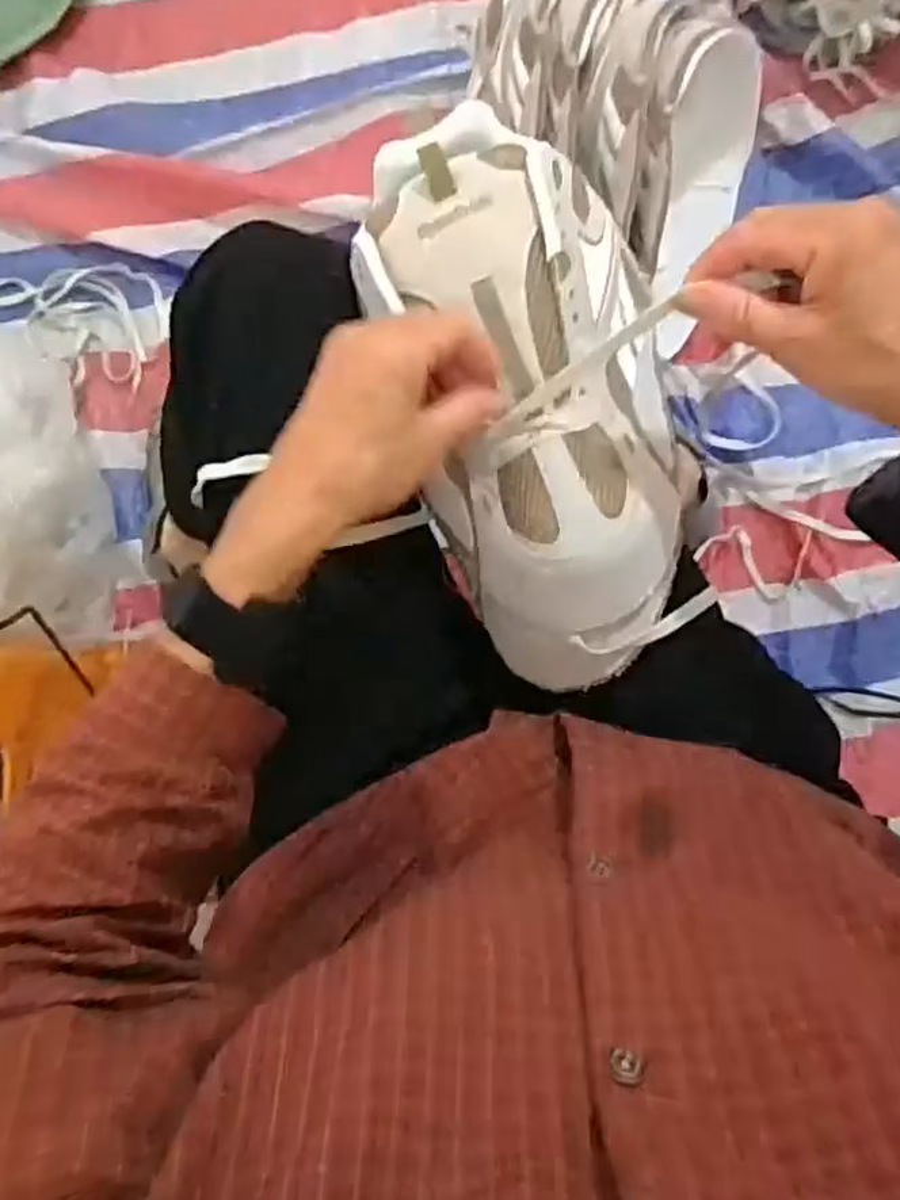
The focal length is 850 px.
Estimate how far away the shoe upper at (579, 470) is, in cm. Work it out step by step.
Endpoints: (447, 115), (623, 669)
Actual span ≈ 28.9 cm
Apparent span = √((623 − 447)² + (669 − 115)²) = 581 px
Depth = focal length × actual span ÷ apparent span = 850 × 28.9 ÷ 581 = 42.3 cm
